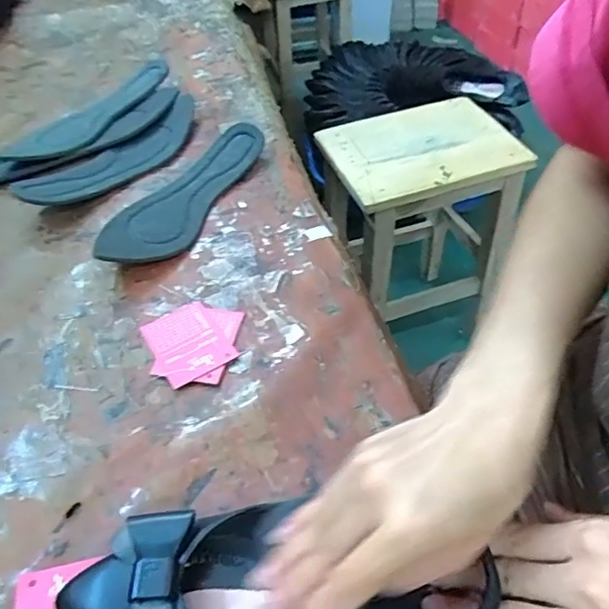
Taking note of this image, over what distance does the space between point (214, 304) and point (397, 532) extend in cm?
27.4

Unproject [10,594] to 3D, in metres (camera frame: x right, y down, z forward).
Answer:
(-0.173, 0.170, 0.310)

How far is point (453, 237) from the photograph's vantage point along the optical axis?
130.7cm

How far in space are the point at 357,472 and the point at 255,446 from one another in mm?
126

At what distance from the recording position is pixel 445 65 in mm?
1454

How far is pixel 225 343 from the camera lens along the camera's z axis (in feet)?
1.394

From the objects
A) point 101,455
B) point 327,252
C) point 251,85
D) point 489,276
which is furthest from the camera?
point 489,276

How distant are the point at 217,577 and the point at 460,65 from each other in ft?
4.887

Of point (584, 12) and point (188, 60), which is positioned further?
point (188, 60)

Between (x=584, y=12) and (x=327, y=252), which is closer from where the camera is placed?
(x=584, y=12)

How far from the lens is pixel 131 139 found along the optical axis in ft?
2.042

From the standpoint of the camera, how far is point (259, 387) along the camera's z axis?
0.397 m

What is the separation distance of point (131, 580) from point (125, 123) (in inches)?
20.84

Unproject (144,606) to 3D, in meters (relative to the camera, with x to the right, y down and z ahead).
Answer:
(-0.082, 0.154, 0.269)

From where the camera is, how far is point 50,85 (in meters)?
0.763

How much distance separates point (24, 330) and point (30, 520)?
17.2 centimetres

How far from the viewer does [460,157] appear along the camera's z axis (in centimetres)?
92.2

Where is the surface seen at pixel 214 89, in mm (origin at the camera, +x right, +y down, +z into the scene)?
(-122, -291, 714)

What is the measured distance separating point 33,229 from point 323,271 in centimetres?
30.5

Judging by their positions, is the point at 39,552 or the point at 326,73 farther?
the point at 326,73

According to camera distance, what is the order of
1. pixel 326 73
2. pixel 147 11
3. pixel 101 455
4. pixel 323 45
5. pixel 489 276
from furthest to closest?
pixel 323 45 → pixel 326 73 → pixel 489 276 → pixel 147 11 → pixel 101 455

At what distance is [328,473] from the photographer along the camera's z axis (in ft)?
1.160

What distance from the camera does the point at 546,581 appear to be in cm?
25.9
